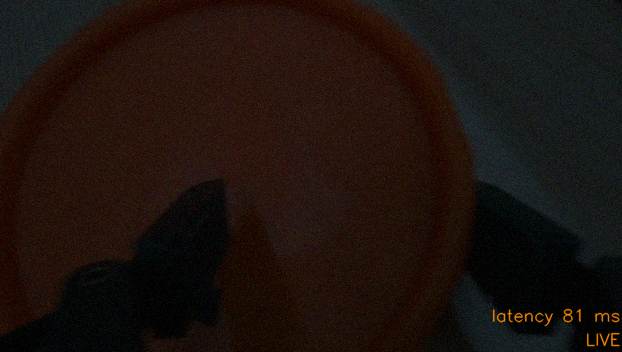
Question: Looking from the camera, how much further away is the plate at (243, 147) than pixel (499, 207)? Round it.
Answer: 3 cm

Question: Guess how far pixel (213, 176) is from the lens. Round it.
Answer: 10 cm

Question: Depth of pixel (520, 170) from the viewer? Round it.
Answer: 11 cm

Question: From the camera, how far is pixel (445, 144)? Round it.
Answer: 9 cm

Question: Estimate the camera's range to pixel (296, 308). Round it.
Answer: 9 cm

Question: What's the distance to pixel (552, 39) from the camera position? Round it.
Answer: 13 cm

